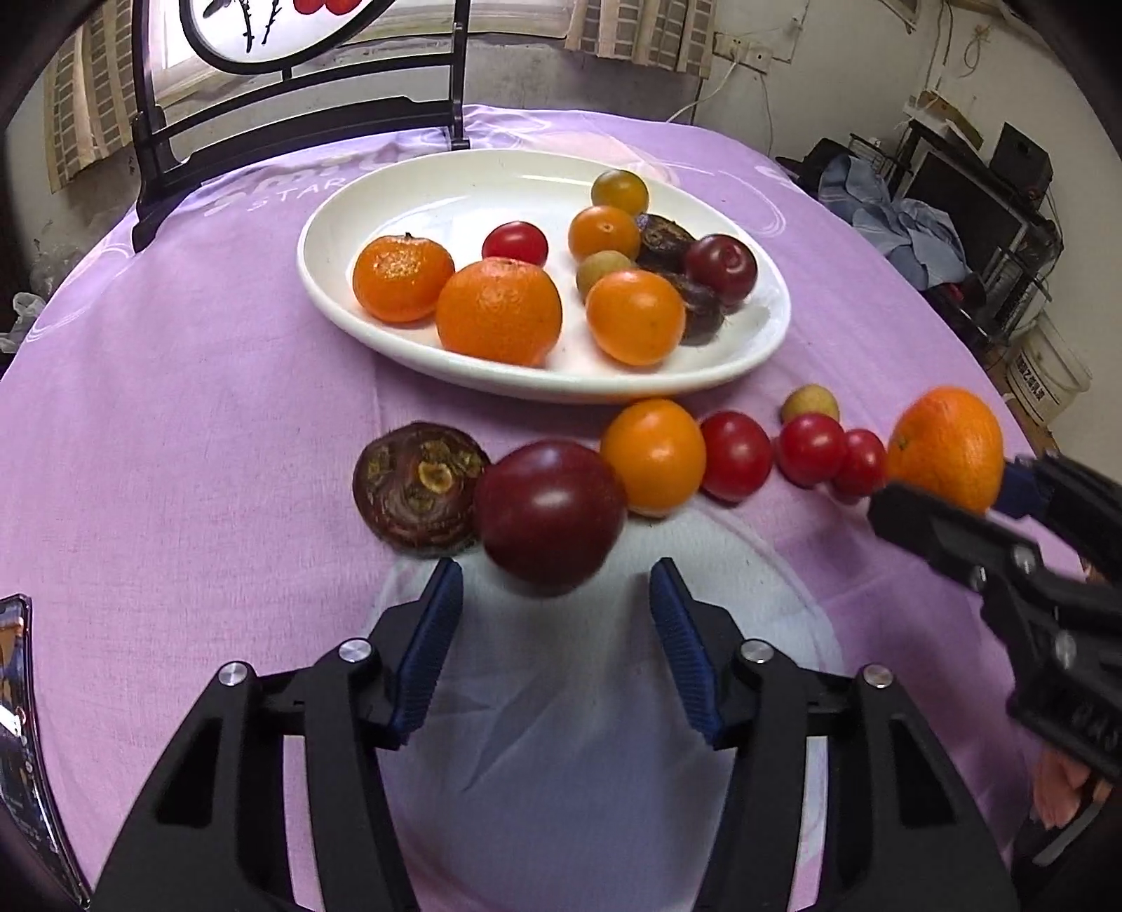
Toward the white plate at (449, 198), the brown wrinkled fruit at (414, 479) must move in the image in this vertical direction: up.
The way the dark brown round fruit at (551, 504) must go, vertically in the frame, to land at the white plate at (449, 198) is up.
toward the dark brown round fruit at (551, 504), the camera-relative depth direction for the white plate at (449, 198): closer
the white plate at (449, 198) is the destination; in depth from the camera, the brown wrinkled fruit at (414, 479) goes farther
